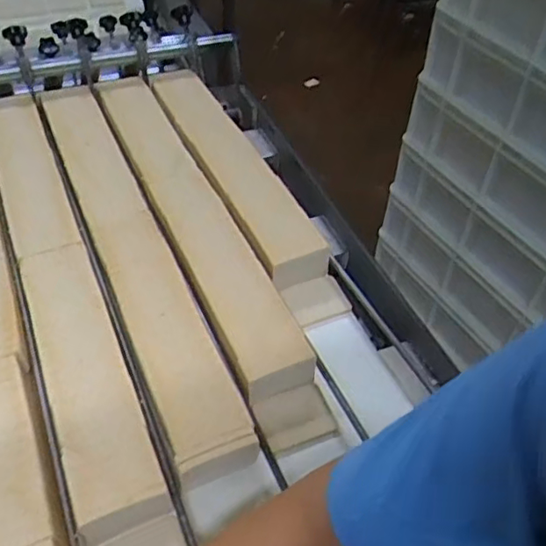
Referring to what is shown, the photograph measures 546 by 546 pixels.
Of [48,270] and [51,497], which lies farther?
[48,270]

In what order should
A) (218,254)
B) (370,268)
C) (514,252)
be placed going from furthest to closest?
(514,252) > (370,268) > (218,254)

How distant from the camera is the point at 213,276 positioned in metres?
0.62

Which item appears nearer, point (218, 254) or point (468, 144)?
point (218, 254)

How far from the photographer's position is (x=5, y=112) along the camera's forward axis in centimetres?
84.7

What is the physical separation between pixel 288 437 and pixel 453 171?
32.21 inches

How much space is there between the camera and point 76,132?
0.81m

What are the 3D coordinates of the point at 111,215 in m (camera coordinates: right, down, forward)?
(-0.198, -0.071, 0.708)

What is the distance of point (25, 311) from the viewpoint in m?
0.62

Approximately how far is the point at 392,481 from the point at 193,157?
0.59m

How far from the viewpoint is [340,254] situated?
0.79 meters

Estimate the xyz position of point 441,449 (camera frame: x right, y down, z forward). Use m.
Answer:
(0.090, 0.095, 0.308)

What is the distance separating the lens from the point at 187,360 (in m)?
0.59

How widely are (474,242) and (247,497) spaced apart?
810 mm

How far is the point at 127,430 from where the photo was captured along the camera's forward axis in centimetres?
52.3

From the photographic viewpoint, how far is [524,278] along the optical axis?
1083 mm

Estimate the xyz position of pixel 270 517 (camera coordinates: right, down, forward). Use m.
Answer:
(-0.001, 0.162, 0.381)

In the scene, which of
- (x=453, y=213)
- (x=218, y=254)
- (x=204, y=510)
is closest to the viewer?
(x=204, y=510)

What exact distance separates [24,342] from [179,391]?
0.568 ft

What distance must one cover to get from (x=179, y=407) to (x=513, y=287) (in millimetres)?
801

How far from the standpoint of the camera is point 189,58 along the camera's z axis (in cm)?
100.4

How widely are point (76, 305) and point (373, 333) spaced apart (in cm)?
34.1

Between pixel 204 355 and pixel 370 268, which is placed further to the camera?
pixel 370 268
